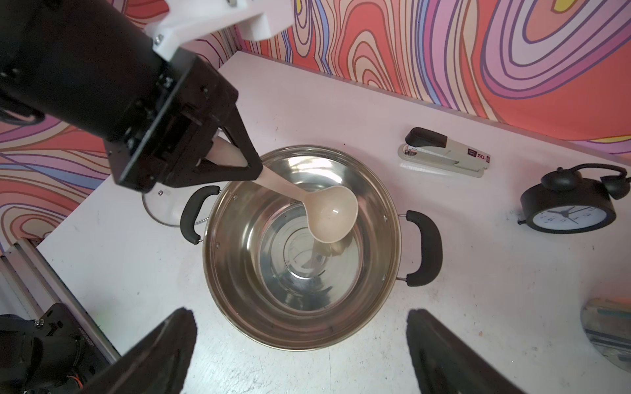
| forward reach from the jaw tips to the black alarm clock seen at 567,211 | 0.214 m |
| fingertip plane to the stapler seen at 443,153 | 0.340 m |
| the steel pot seen at 300,344 up/down offset (gripper frame) | down: 0.159 m |
